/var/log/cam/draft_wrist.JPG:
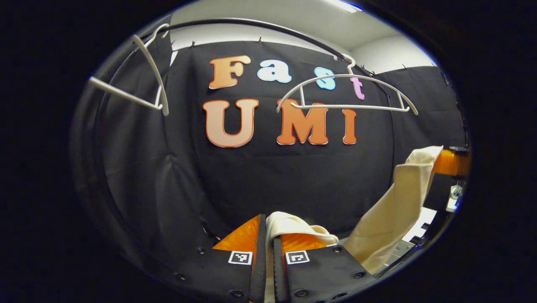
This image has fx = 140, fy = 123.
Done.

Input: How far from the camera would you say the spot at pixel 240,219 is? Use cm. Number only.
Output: 75.9
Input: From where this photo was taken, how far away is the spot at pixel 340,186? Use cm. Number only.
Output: 76.5
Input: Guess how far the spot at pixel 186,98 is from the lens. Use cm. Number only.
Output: 69.4
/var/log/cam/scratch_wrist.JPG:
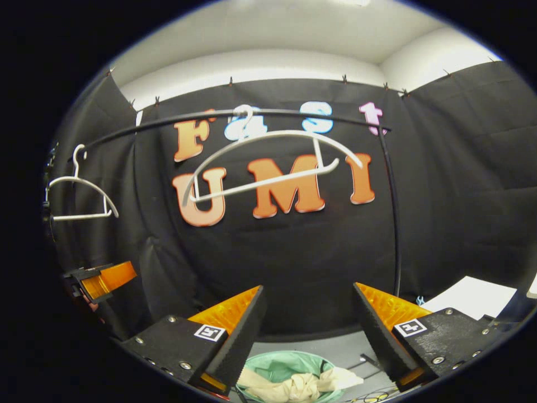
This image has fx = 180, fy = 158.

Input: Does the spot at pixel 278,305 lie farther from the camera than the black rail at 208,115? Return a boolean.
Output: True
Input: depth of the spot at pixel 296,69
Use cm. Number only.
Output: 104.7
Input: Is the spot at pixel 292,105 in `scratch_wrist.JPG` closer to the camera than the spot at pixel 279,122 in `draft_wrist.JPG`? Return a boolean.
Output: False
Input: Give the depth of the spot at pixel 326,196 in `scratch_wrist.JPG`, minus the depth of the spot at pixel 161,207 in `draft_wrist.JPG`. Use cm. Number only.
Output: 43.9
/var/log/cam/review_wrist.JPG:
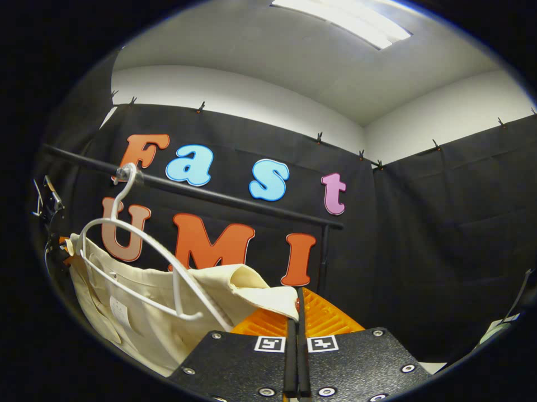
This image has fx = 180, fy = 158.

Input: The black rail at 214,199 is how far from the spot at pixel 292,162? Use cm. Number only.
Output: 78.4
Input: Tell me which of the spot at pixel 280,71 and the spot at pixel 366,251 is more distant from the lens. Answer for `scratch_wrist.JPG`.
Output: spot at pixel 280,71
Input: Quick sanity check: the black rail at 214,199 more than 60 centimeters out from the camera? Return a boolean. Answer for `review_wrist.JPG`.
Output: False
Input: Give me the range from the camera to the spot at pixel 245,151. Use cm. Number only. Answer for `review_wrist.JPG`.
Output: 91.8
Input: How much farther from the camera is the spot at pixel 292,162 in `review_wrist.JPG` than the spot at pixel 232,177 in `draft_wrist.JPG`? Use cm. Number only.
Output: 24.4
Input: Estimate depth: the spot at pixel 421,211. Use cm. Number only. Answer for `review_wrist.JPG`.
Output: 81.7
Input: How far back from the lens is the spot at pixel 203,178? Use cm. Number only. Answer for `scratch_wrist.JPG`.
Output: 93.8
